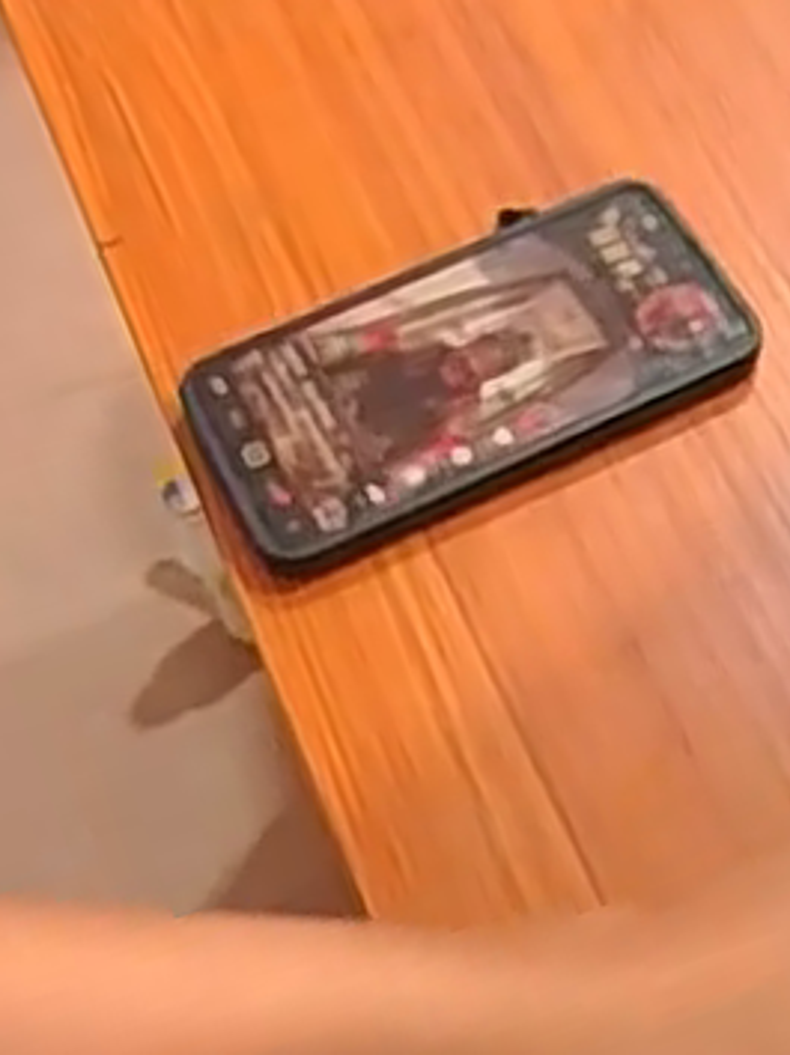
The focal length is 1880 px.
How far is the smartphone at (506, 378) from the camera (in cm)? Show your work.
Edges: (217, 486), (711, 258)
Physical span across the line of sight: about 16.2 cm
Span in the image = sqrt((711 - 217)^2 + (486 - 258)^2) = 544 px
Distance from the camera = focal length * physical span / span in the image = 1880 * 16.2 / 544 = 56.0 cm
